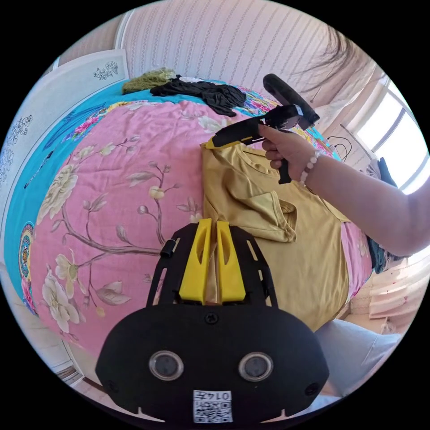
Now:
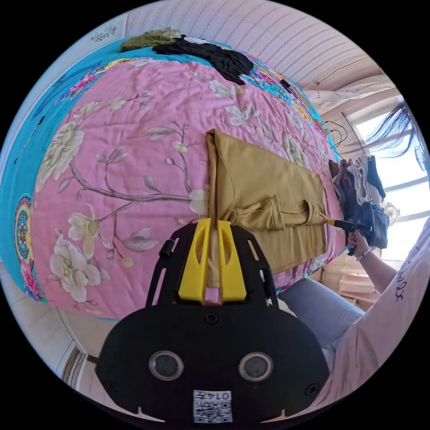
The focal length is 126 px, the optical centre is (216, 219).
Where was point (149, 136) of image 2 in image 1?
[129, 182]
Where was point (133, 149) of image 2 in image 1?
[113, 196]
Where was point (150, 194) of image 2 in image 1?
[121, 246]
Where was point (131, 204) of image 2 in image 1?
[104, 255]
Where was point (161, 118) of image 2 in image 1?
[143, 163]
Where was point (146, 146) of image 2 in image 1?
[124, 193]
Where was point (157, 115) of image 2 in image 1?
[140, 159]
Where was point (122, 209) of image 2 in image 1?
[96, 259]
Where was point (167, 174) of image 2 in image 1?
[140, 225]
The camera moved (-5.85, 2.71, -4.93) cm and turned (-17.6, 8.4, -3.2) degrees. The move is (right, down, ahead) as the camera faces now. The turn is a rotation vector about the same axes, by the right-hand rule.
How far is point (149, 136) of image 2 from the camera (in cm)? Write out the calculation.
Match in image 1: (129, 182)
Lens distortion: too large to triangulate
Depth by eye ~ 19.4 cm
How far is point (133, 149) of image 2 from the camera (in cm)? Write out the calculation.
Match in image 1: (113, 196)
Lens distortion: too large to triangulate
Depth by eye ~ 18.1 cm
